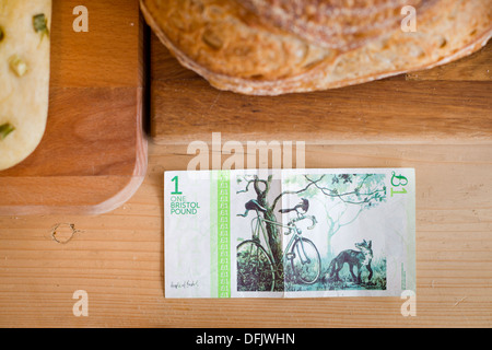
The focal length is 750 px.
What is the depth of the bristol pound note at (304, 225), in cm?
39.5
